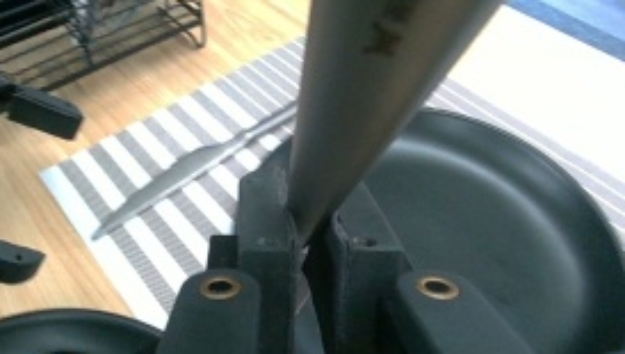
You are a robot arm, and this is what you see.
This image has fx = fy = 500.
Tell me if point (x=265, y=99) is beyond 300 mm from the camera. Yep.
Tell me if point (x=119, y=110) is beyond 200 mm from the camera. Yep.
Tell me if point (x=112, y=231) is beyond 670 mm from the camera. Nope.
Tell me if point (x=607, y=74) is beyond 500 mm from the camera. Nope.
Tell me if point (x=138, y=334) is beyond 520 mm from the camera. Nope.
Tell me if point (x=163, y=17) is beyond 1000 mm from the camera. Nope.
